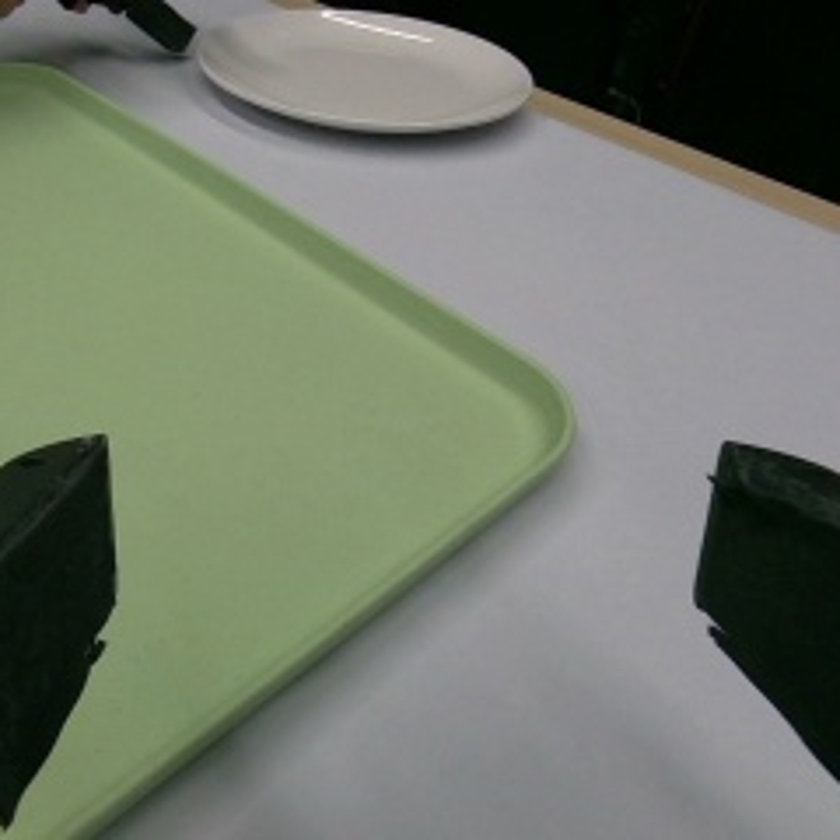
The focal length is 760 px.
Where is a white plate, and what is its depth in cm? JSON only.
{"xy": [365, 71], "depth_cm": 47.9}
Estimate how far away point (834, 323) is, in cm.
31.7
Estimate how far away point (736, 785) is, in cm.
17.3
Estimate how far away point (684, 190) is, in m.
0.398
